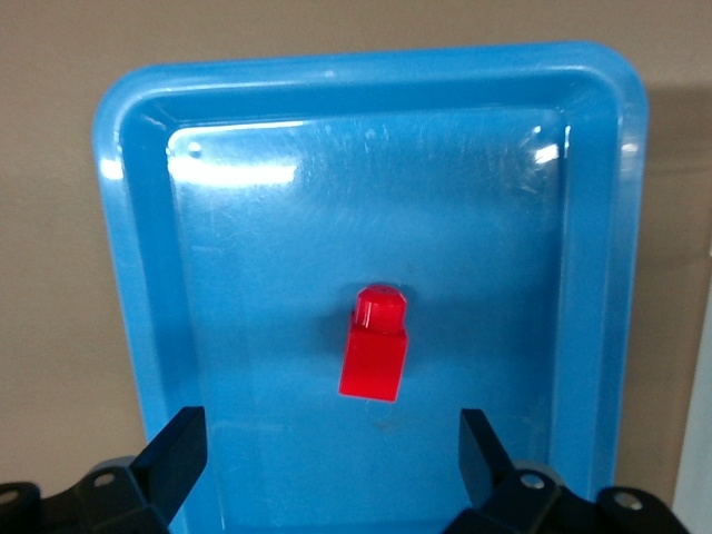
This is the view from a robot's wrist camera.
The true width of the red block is three centimetres.
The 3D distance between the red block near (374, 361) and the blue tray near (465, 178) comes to eleven centimetres.
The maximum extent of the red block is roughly six centimetres.
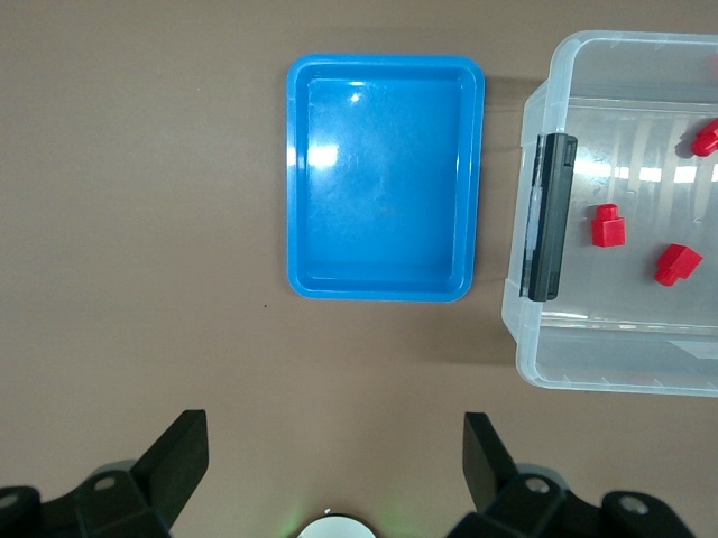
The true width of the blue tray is twenty-six centimetres.
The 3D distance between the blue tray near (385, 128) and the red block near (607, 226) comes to thirty-four centimetres.
